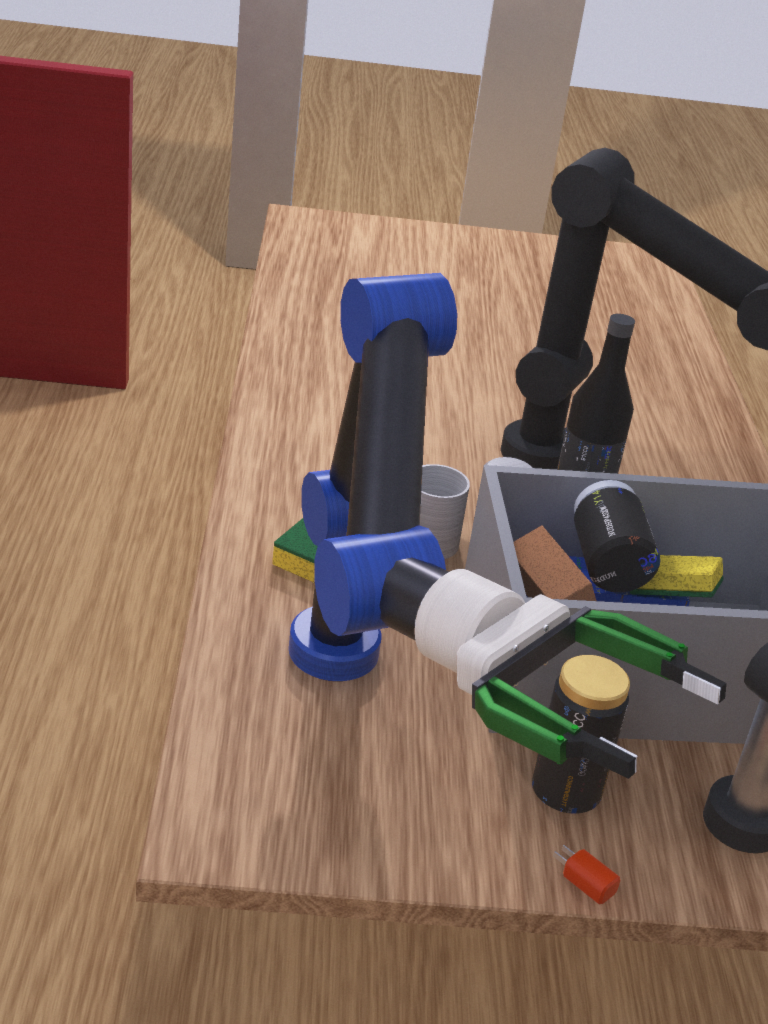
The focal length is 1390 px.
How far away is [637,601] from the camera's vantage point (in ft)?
5.127

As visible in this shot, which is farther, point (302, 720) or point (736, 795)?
point (302, 720)

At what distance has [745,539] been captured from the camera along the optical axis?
1.649 meters

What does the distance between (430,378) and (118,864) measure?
86.0 cm

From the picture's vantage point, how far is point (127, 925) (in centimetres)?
196.4

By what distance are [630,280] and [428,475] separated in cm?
95.1

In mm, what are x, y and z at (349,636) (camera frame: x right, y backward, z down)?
(-37, -1494, 134)

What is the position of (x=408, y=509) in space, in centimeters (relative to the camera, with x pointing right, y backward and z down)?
(2.0, -111.7, -0.2)

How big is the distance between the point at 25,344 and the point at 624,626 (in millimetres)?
2392

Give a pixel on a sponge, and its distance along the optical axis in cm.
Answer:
(685, 577), 150.7 cm

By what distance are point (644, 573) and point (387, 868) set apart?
0.430 m

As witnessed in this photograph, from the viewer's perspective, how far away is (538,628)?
1.007 m

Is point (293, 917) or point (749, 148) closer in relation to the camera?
point (293, 917)

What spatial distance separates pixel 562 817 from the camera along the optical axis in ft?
4.500

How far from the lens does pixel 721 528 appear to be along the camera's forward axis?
1.638 metres

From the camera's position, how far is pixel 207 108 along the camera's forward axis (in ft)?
16.239

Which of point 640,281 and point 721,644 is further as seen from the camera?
point 640,281

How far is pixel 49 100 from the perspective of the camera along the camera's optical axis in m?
2.844
